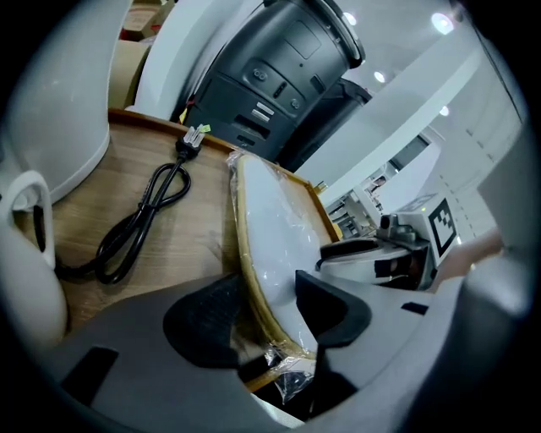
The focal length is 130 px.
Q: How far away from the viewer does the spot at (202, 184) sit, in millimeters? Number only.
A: 142
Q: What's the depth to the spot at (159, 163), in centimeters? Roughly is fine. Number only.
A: 11
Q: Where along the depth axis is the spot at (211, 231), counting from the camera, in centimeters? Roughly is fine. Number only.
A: 12
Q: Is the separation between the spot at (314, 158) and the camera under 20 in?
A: no
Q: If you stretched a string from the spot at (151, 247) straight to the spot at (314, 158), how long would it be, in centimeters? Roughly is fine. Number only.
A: 78
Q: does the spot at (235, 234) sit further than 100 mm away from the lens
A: yes
